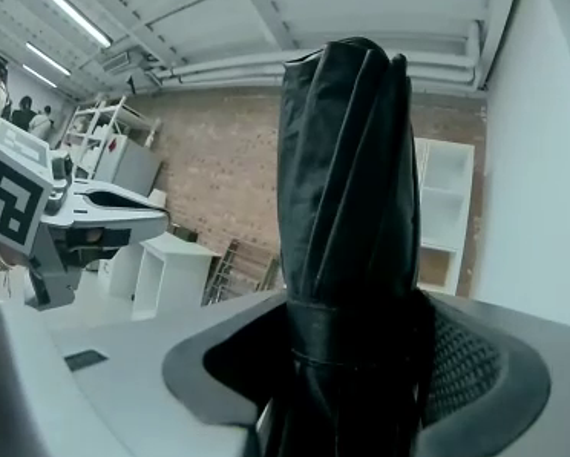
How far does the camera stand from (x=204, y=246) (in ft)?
7.435

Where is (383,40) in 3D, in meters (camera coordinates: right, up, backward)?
(0.724, 1.530, -1.373)

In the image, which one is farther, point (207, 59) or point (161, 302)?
point (207, 59)

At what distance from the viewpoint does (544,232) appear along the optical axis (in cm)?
45.9

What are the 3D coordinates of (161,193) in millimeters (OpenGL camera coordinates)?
(-1359, 331, -2527)

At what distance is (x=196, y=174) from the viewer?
8.054ft

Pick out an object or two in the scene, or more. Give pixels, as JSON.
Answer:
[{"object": "umbrella", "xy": [347, 315]}]

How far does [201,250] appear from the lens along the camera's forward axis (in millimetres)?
2076

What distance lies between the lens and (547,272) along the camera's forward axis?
424mm

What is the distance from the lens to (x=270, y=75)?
195.4 centimetres

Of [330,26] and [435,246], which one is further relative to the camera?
[330,26]

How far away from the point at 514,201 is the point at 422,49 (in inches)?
58.49

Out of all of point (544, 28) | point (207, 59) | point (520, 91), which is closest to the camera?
point (544, 28)

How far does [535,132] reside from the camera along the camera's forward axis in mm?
511

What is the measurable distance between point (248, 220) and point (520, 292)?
190.0 cm

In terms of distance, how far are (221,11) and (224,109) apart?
1.020m

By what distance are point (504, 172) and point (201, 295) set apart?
2.372m

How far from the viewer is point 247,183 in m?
2.111
